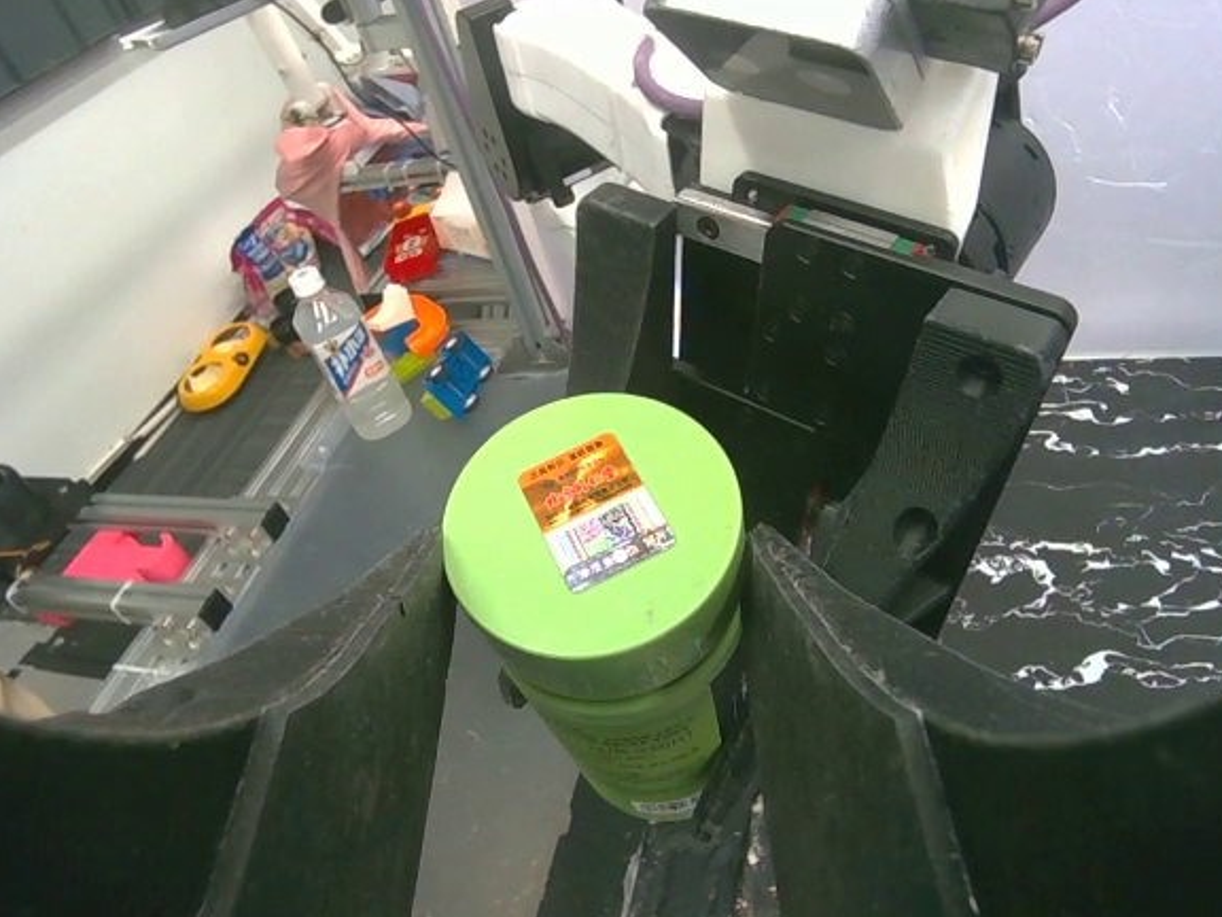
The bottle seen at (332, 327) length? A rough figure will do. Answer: About 0.20 m.
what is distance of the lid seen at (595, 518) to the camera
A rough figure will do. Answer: Its depth is about 0.13 m.
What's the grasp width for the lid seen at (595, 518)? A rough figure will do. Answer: Around 0.05 m across.
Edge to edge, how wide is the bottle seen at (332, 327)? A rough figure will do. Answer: About 0.06 m, judging by the image.
